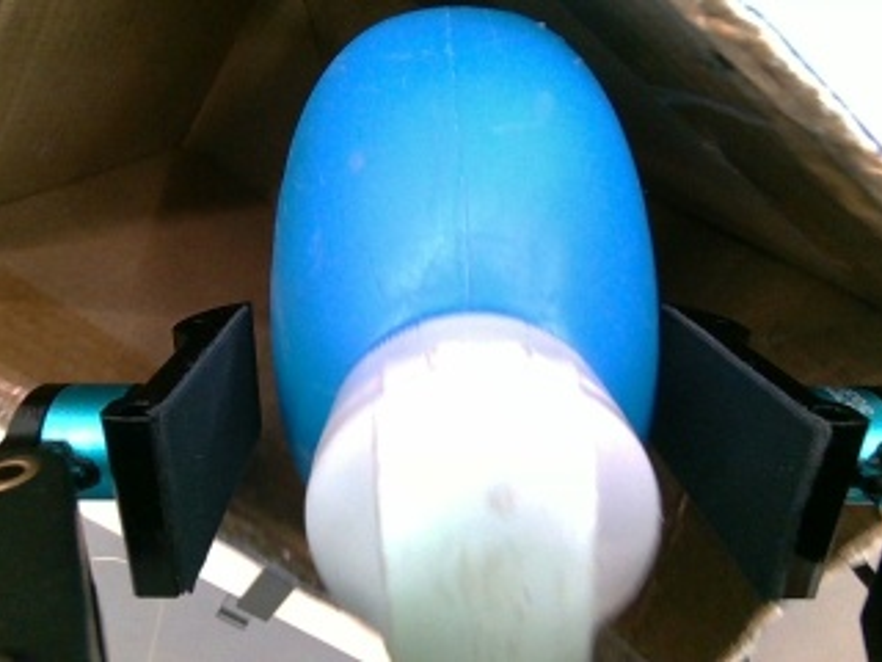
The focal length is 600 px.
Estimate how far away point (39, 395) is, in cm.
7.4
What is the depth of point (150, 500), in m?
0.068
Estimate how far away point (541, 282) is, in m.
0.071
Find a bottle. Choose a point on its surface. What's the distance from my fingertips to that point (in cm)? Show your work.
Where the fingertips would meet: pixel (450, 370), depth ≈ 11.4 cm
Bottle: pixel (450, 238), depth ≈ 7.1 cm
Forward = object depth - fingertip depth = 7.1 - 11.4 = -4.3 cm
Right of the fingertips ≈ -0.4 cm
Down from the fingertips ≈ -1.8 cm
Straight-line distance = √(forward² + right² + down²) = √((-4.3)² + (-0.4)² + (-1.8)²) = 4.7 cm
